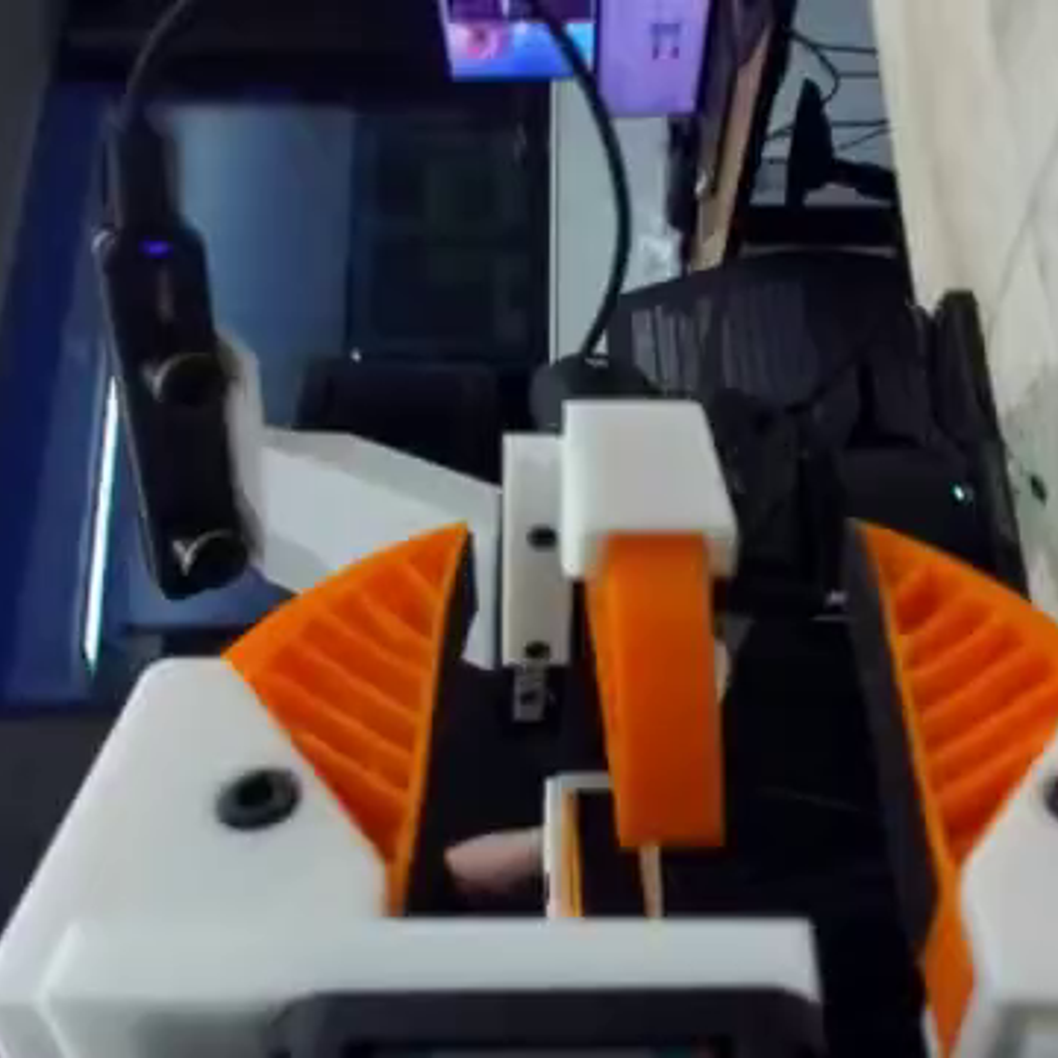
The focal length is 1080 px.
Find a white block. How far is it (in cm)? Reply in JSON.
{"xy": [645, 483], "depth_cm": 22.9}
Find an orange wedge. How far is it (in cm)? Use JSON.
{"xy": [659, 706], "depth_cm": 20.6}
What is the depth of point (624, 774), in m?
0.20
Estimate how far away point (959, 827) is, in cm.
15.4
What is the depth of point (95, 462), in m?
2.53
